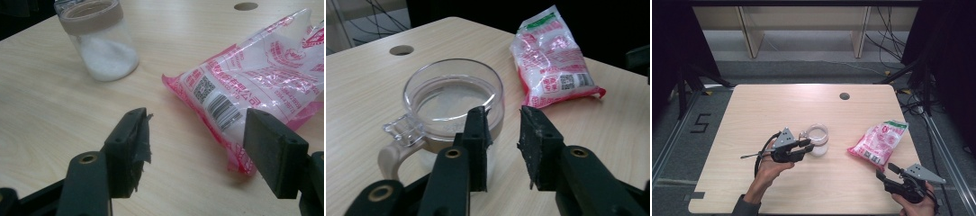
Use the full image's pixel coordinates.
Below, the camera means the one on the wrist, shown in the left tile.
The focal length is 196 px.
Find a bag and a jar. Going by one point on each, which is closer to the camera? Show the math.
Bag: pixel (266, 77), depth ≈ 16.4 cm
Jar: pixel (101, 44), depth ≈ 25.1 cm
Compare the depths: 16.4 < 25.1
Answer: bag
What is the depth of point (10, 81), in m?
0.349
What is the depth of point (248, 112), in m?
0.102
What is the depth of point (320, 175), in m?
0.059
